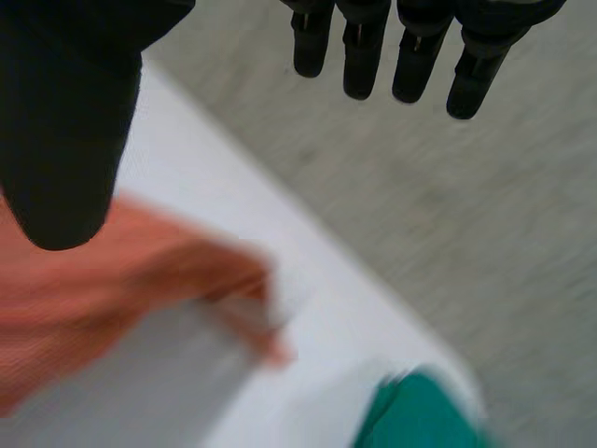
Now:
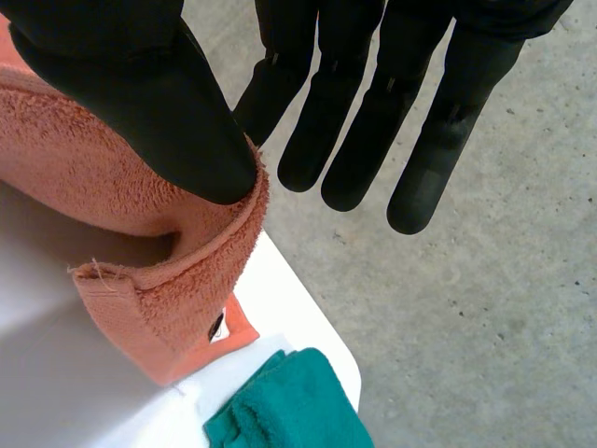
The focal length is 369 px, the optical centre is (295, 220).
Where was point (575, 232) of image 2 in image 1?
out of view
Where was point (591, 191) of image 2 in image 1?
out of view
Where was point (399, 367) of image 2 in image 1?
[518, 367]
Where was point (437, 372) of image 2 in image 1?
[568, 369]
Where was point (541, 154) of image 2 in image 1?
out of view
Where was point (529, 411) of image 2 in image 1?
out of view
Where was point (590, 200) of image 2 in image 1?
out of view
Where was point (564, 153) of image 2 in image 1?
out of view
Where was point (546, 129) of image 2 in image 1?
out of view
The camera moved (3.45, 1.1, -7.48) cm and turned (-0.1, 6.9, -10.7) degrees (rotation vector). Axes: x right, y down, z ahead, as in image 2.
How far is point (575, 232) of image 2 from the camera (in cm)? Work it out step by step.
Same point in image 1: out of view, so can't triangulate
Depth by eye: about 55.5 cm
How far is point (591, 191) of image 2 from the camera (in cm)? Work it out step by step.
Same point in image 1: out of view, so can't triangulate
Depth by eye: about 54.0 cm
